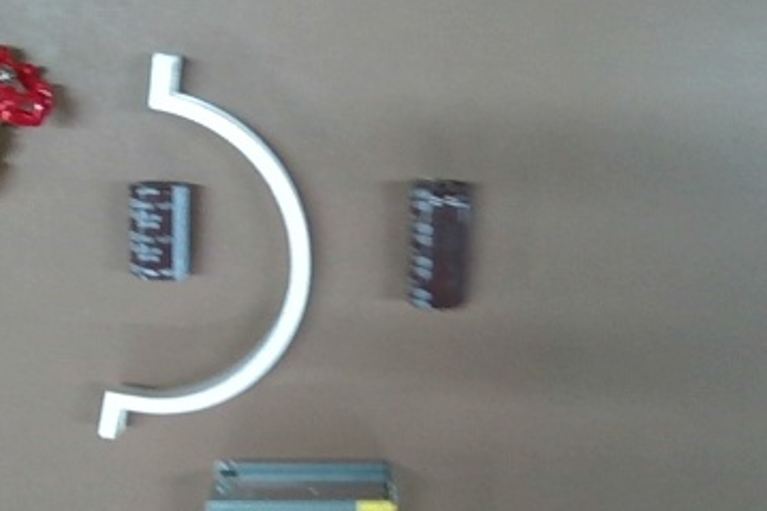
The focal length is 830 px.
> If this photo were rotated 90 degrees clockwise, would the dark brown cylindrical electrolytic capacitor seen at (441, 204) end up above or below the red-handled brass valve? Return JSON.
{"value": "below"}
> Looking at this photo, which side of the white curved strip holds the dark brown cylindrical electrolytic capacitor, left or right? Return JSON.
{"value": "right"}
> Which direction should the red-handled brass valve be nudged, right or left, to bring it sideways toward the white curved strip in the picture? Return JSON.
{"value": "right"}
